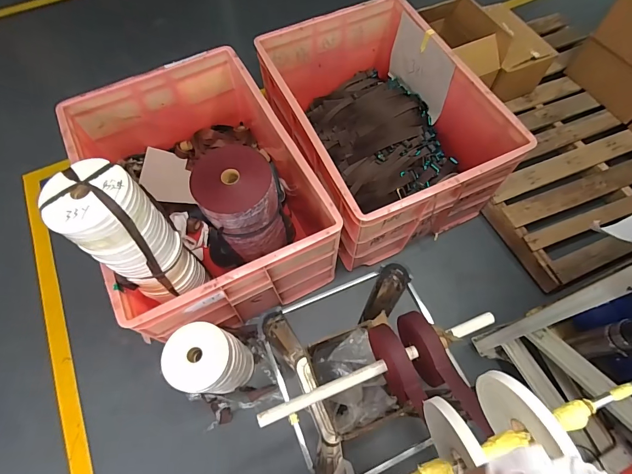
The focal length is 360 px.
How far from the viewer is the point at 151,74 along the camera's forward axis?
4.098ft

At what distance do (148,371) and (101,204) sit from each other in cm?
75.9

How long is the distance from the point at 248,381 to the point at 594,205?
4.850 feet

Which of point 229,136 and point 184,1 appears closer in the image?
point 229,136

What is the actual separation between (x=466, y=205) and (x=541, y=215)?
306 mm

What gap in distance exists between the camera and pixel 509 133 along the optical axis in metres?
1.136

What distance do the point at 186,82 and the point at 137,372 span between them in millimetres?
1050

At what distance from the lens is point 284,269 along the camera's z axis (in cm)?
107.8

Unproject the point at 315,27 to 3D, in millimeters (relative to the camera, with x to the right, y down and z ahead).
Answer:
(-1, -805, 1368)

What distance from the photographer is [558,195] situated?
4.499 feet

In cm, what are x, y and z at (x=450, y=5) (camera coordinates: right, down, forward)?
(56.3, -97.0, 149.2)

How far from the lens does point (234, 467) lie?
3.584 feet

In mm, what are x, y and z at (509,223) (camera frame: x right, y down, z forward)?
(729, -51, 1340)

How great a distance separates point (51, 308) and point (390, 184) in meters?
1.364

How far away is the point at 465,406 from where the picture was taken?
654 mm

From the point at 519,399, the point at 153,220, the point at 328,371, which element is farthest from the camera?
the point at 328,371

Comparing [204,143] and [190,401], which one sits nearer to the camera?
[190,401]

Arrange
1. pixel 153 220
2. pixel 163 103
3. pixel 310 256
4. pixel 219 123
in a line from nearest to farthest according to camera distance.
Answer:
pixel 153 220 → pixel 310 256 → pixel 163 103 → pixel 219 123

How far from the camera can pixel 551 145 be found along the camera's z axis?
4.875 ft

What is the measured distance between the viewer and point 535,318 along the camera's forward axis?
83.4cm

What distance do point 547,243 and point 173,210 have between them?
55.07 inches

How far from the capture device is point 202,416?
3.716 ft
